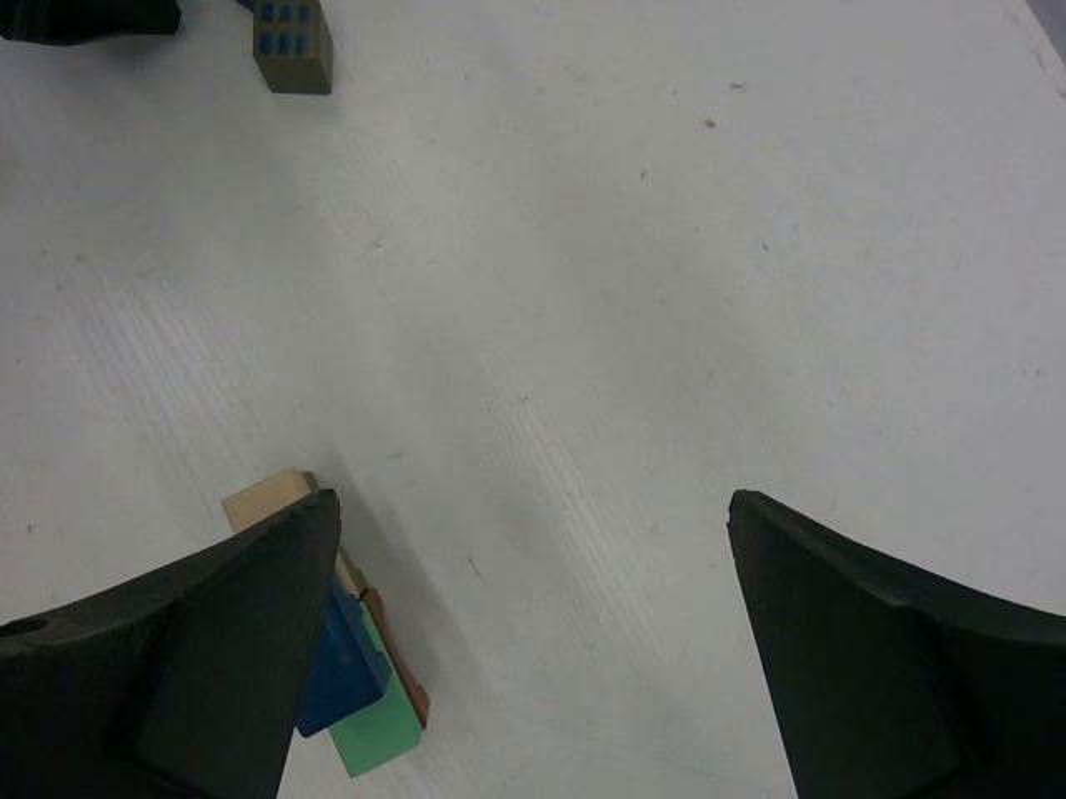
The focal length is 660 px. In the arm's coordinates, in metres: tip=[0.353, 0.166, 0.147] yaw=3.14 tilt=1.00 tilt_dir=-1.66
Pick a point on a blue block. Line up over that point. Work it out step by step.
Blue block: pixel (350, 673)
Spot straight below the gripper: (501, 487)
Error right in the image ≈ -0.055 m
Error up in the image ≈ -0.063 m
Image right, in the arm's axes = (cos(yaw), sin(yaw)) = (cos(3.14), sin(3.14)) = (-1.000, 0.002)
Image up, in the arm's axes = (-sin(yaw), cos(yaw)) = (-0.002, -1.000)
Move = error right × image right + error up × image up = -0.055 × (-1.000, 0.002) + (-0.063) × (-0.002, -1.000) = (0.055, 0.063) m
Target = tip + move = (0.353, 0.166) + (0.055, 0.063) = (0.408, 0.229) m
Length of the move = √(0.055² + 0.063²) = 0.084 m
Lined up before moving (within 0.02 m)? 0.084 ≥ 0.02, so no
